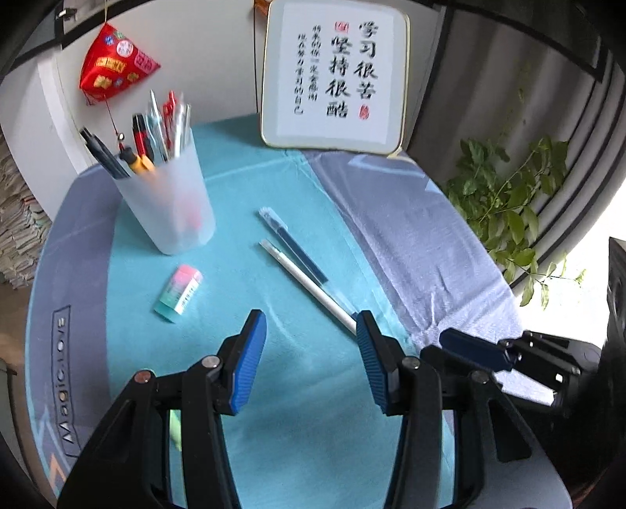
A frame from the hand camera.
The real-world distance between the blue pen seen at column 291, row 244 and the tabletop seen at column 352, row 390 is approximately 129 millimetres.
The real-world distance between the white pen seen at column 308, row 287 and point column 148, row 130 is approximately 189 millimetres.
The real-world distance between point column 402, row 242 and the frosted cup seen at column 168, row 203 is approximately 207 millimetres.
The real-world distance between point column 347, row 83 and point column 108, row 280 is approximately 356 millimetres.
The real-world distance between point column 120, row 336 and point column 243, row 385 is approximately 160 millimetres.
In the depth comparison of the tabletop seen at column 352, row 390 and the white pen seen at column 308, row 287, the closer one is the tabletop.
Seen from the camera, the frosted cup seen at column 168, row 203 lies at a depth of 152 millimetres.
